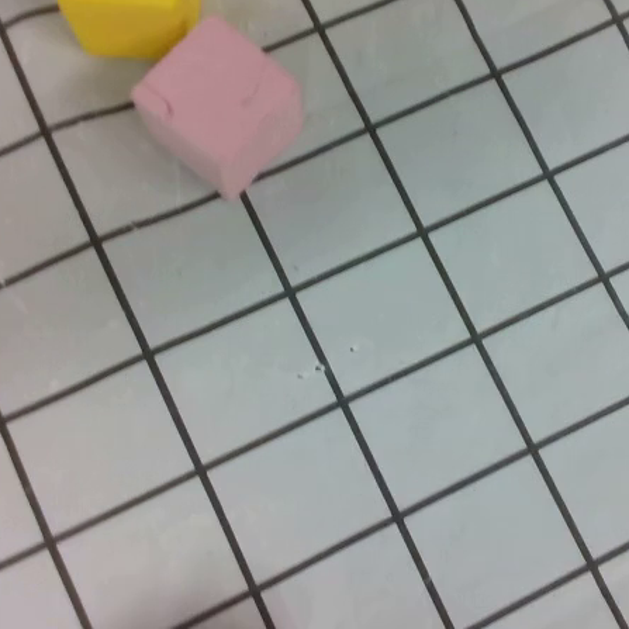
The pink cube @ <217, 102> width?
43 mm
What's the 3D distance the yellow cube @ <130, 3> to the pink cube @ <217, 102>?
40 mm
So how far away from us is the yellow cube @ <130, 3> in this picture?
253 mm
